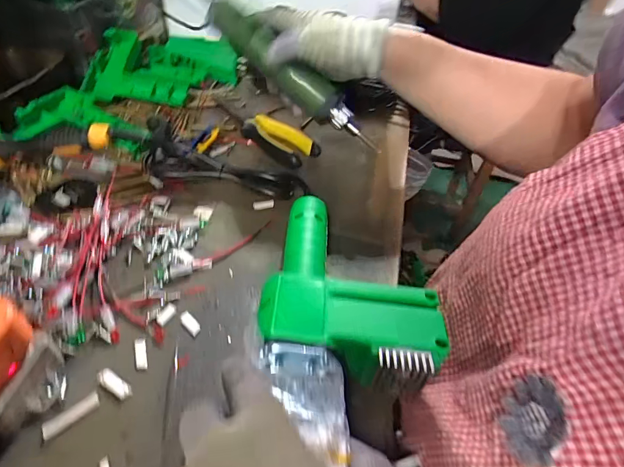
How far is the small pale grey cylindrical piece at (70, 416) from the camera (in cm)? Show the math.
Edge pixels: (42, 435), (99, 398)
True size across the line of sight ≈ 4.3 cm
Apparent size = √((99 − 42)² + (435 − 398)²) = 68 px
Focal length ≈ 380 px
Depth = focal length × true size ÷ apparent size = 380 × 4.3 ÷ 68 = 24.0 cm
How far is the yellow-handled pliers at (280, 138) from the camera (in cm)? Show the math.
Edge pixels: (244, 121), (301, 165)
True size across the line of sight ≈ 9.0 cm
Apparent size = √((301 − 244)² + (165 − 121)²) = 72 px
Depth = focal length × true size ÷ apparent size = 380 × 9.0 ÷ 72 = 47.5 cm
